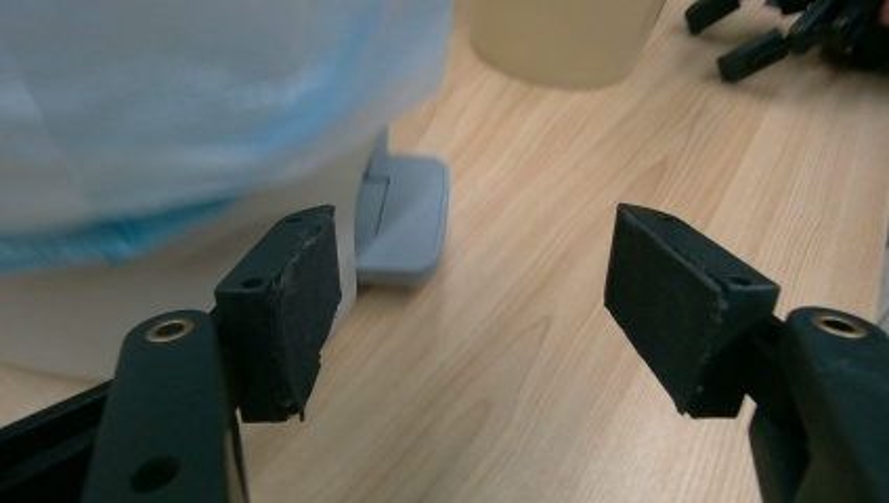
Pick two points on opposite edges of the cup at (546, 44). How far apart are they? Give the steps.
Actual size ≈ 12.1 cm
Opposite edges: (472, 44), (644, 44)
Apparent size = 644 − 472 = 172 px
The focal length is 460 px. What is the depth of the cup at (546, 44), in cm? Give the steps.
Distance = focal length × actual size / apparent size = 460 × 12.1 / 172 = 32.4 cm
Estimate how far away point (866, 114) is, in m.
0.330
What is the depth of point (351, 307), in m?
0.196
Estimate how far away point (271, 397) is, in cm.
7.3
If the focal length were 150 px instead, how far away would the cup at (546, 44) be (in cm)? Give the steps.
Distance = focal length × actual size / apparent size = 150 × 12.1 / 172 = 10.6 cm
